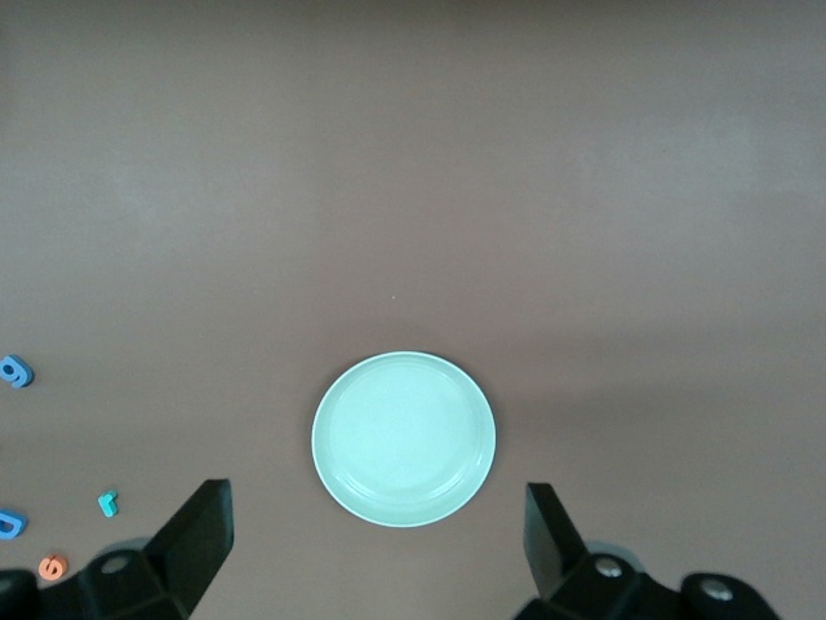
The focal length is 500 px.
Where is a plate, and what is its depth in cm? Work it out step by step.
Pixel: (403, 426)
Endpoints: (311, 439), (494, 439)
Span in the image = 494 - 311 = 183 px
Real span ≈ 19.8 cm
Depth = focal length * real span / span in the image = 500 * 19.8 / 183 = 54.1 cm
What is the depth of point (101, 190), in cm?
51.2
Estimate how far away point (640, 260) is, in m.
0.546
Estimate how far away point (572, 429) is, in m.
0.568
